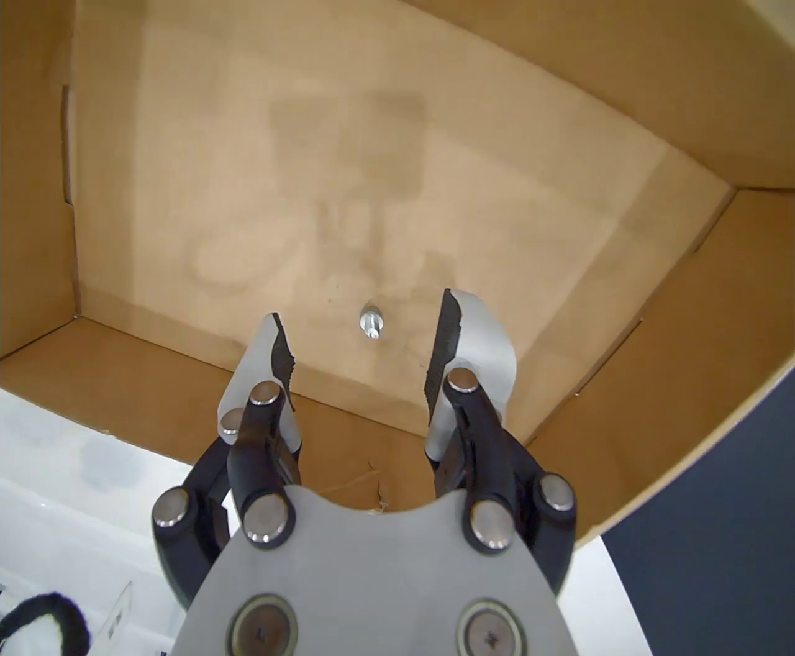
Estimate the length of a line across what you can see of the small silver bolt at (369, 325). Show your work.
Actual size ~ 1.6 cm
Opposite edges: (367, 336), (374, 306)
Size in the image = sqrt((374 - 367)**2 + (336 - 306)**2) = 31 px
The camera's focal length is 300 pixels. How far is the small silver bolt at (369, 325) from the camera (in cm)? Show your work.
Depth = focal length * actual size / size in the image = 300 * 1.6 / 31 = 15.5 cm
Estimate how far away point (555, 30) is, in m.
0.09
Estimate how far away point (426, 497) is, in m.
0.17
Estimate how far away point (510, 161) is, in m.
0.13
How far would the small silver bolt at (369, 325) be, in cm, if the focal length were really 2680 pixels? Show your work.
Depth = focal length * actual size / size in the image = 2680 * 1.6 / 31 = 138.3 cm
